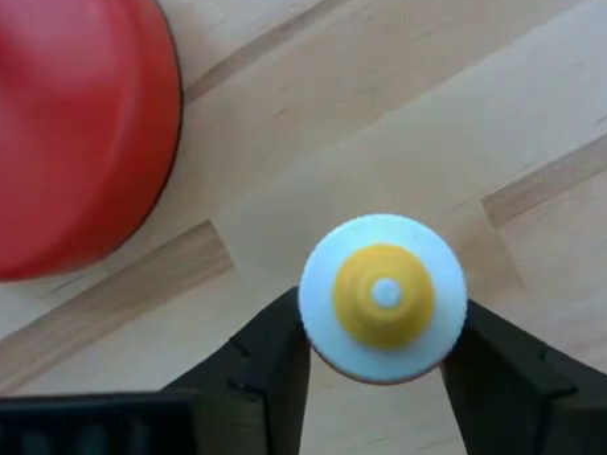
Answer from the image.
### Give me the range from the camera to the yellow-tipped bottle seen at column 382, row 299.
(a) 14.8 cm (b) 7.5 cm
(b)

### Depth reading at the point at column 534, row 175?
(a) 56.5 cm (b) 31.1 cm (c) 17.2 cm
(c)

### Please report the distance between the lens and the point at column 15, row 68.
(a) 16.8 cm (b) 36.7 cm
(a)

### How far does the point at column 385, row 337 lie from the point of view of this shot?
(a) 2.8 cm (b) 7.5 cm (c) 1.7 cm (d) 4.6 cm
(b)

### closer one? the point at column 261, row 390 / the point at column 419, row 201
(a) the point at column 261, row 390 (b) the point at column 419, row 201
(a)

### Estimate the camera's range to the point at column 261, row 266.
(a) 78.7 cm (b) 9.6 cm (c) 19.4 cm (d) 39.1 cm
(c)

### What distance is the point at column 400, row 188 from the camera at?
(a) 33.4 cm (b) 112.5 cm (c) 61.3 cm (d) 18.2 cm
(d)

